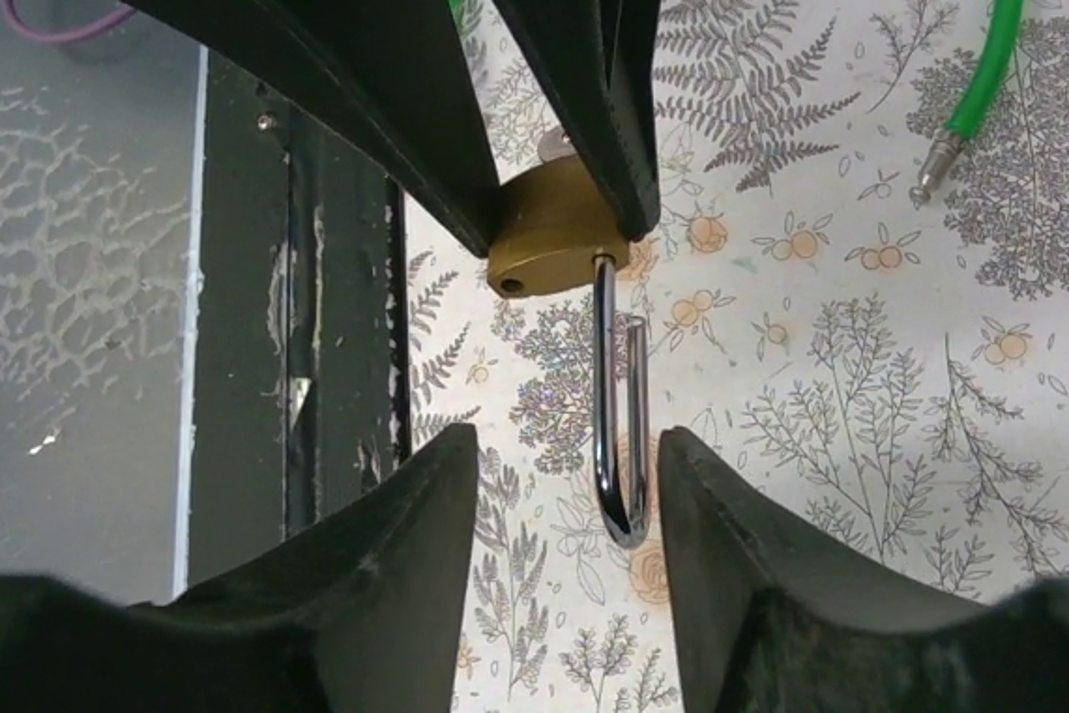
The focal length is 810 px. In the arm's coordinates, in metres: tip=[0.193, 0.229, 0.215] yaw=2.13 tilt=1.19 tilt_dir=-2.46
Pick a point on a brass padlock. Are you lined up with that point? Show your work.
Brass padlock: pixel (560, 232)
Going straight down, the gripper lands at: (714, 528)
Gap right in the picture ≈ -0.001 m
Gap up in the picture ≈ 0.043 m
Picture right, in the arm's axes = (cos(yaw), sin(yaw)) = (cos(2.13), sin(2.13)) = (-0.531, 0.848)
Picture up, in the arm's axes = (-sin(yaw), cos(yaw)) = (-0.848, -0.531)
Move = gap right × picture right + gap up × picture up = -0.001 × (-0.531, 0.848) + 0.043 × (-0.848, -0.531) = (-0.036, -0.024) m
Target = tip + move = (0.193, 0.229) + (-0.036, -0.024) = (0.157, 0.205) m
Distance to move = √((-0.036)² + (-0.024)²) = 0.043 m
Lined up (within 0.02 m)? 0.043 ≥ 0.02, so no
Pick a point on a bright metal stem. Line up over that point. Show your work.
Bright metal stem: pixel (626, 519)
Going straight down, the gripper lands at: (714, 528)
Gap right in the picture ≈ 0.010 m (measured in the arm's xy plane; from this camera angle, the point appears left of the landing spot)
Gap up in the picture ≈ -0.014 m
Picture right, in the arm's axes = (cos(yaw), sin(yaw)) = (cos(2.13), sin(2.13)) = (-0.531, 0.848)
Picture up, in the arm's axes = (-sin(yaw), cos(yaw)) = (-0.848, -0.531)
Move = gap right × picture right + gap up × picture up = 0.010 × (-0.531, 0.848) + (-0.014) × (-0.848, -0.531) = (0.007, 0.016) m
Target = tip + move = (0.193, 0.229) + (0.007, 0.016) = (0.200, 0.245) m
Distance to move = √(0.007² + 0.016²) = 0.017 m
Lined up already (within 0.02 m)? 0.017 < 0.02, so yes
